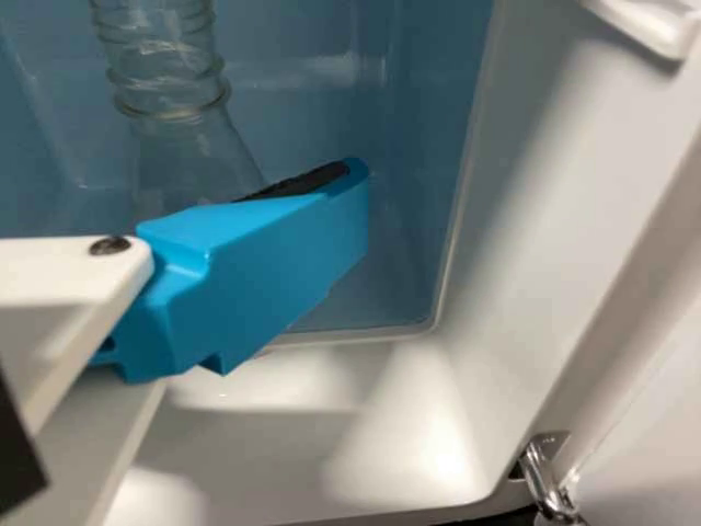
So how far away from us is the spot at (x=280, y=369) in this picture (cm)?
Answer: Roughly 21.9 cm
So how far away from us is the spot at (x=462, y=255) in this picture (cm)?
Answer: Roughly 19.1 cm
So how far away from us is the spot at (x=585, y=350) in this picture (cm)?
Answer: Roughly 12.0 cm
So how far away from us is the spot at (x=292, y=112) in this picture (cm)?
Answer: Roughly 28.4 cm
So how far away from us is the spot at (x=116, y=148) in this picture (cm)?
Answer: Roughly 28.5 cm
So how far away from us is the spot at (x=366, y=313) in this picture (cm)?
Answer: Roughly 23.5 cm
